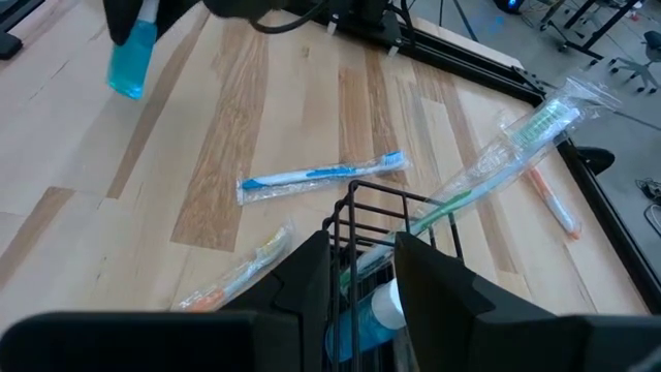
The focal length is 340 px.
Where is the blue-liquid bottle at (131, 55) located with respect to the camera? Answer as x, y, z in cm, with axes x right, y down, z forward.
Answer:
(-16.5, -10.9, 27.5)
